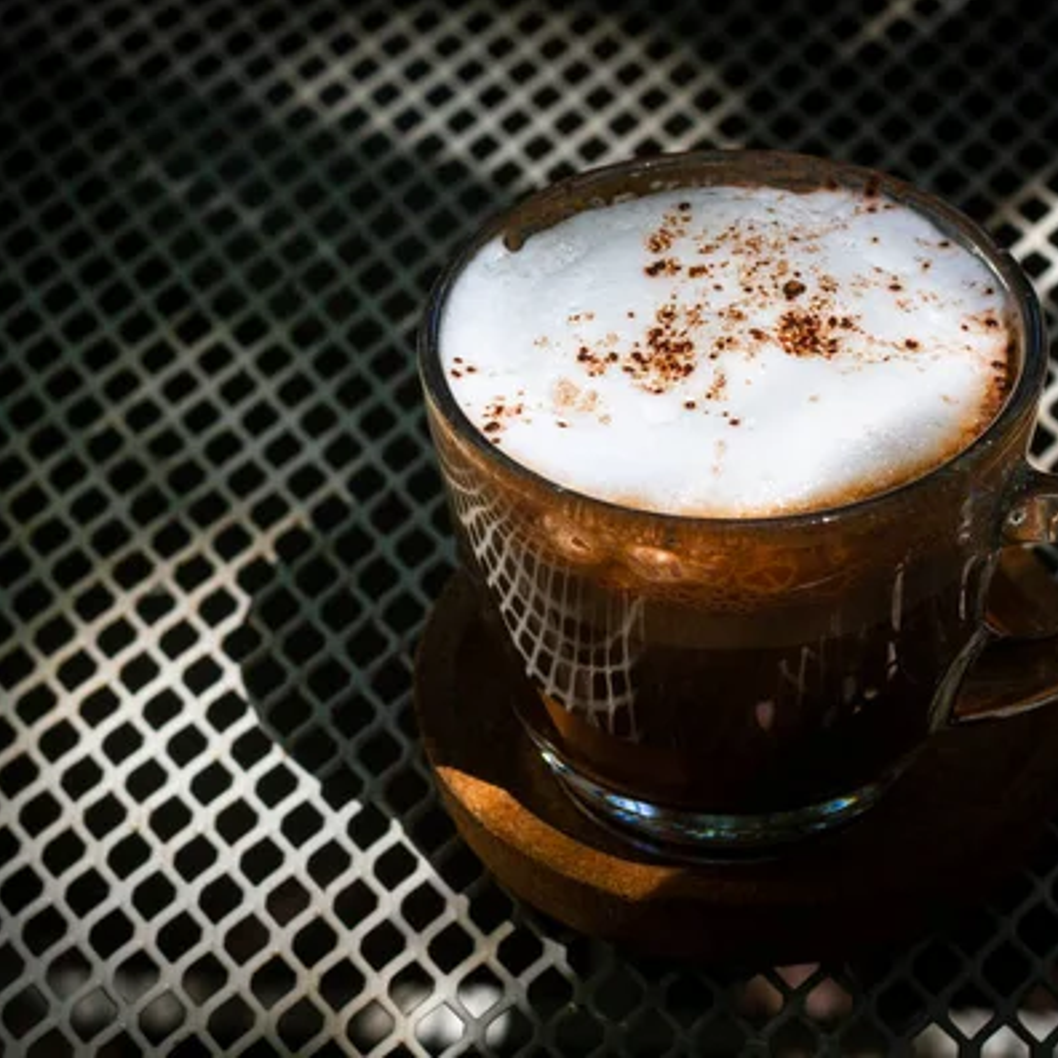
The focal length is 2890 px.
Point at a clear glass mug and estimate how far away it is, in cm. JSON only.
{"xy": [776, 602], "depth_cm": 39.0}
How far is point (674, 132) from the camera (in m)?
0.546
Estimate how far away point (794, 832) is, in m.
0.426
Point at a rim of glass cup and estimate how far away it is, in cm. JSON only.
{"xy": [701, 177], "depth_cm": 43.1}
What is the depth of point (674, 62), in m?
0.559
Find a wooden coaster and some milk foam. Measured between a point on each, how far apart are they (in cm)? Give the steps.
Wooden coaster: pixel (784, 888), depth: about 41.9 cm
Milk foam: pixel (728, 348), depth: about 40.2 cm
Offset across the image: about 7.8 cm
Depth offset = 41.9 - 40.2 = 1.7 cm
Total distance = sqrt(offset across the image^2 + depth offset^2) = sqrt(7.8^2 + 1.7^2) = 8.0 cm
